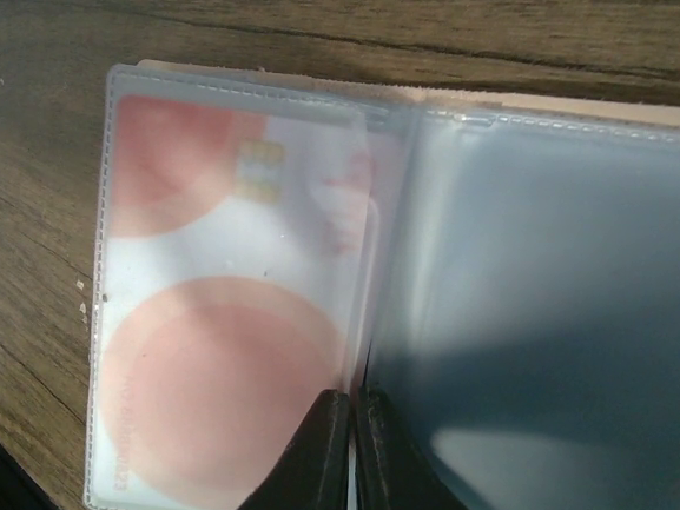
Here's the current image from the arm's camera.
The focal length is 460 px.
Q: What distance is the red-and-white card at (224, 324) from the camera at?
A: Looks like 98 mm.
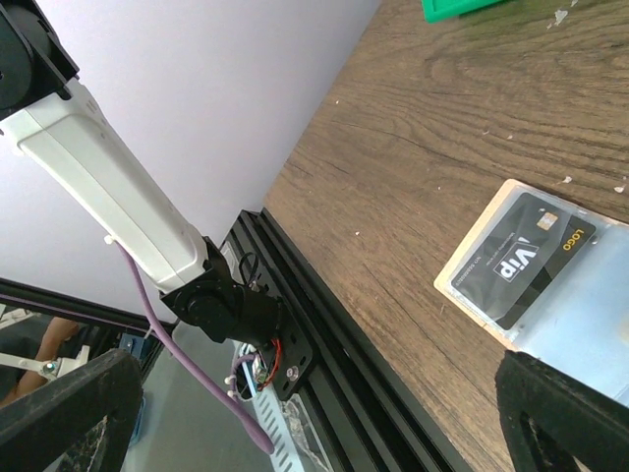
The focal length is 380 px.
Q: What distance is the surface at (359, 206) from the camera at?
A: Looks like 450 mm.
